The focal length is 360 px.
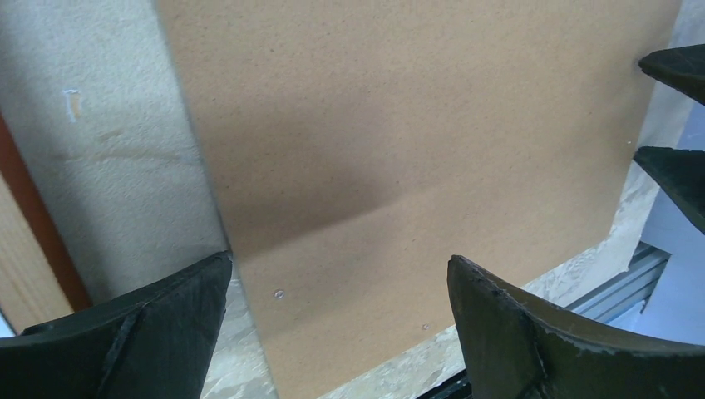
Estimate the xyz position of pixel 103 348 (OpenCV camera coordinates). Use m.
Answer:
(-0.051, 0.029, 0.071)

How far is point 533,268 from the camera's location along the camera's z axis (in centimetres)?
28.4

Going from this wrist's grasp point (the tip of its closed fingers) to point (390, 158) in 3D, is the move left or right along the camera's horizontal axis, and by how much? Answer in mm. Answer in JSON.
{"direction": "right", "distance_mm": 23}

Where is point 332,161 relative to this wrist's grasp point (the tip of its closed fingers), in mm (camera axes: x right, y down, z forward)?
(-3, -42, 8)

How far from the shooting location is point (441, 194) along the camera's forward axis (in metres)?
0.20

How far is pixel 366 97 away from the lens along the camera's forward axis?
5.96 inches

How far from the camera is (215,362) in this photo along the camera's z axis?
0.17 meters

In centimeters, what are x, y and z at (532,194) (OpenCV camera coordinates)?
(11.5, -0.6, 23.5)

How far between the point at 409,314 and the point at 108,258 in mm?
168

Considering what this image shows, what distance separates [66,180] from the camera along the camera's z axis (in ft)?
0.37

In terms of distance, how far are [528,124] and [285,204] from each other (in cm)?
14.6

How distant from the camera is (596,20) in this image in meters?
0.20

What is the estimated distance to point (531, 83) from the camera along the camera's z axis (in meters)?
0.20

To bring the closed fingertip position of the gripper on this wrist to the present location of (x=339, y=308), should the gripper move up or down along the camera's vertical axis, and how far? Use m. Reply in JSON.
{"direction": "down", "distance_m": 0.034}

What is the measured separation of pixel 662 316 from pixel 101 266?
0.60 metres

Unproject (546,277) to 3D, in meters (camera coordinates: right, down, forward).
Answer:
(0.162, 0.064, 0.304)

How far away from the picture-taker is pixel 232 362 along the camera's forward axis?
0.17m

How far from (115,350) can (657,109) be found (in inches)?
14.33

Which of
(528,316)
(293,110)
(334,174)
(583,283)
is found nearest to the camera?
(528,316)

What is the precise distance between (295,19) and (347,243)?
102mm

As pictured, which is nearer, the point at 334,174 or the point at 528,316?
the point at 528,316

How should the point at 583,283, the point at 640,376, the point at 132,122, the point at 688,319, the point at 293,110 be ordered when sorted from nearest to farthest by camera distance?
the point at 640,376 → the point at 132,122 → the point at 293,110 → the point at 583,283 → the point at 688,319

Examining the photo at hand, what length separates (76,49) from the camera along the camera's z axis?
3.97 inches

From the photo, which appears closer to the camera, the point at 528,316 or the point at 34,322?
the point at 528,316

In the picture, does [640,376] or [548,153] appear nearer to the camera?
[640,376]

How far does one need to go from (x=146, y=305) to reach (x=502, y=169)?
0.19 meters

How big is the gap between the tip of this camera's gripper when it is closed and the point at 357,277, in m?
0.05
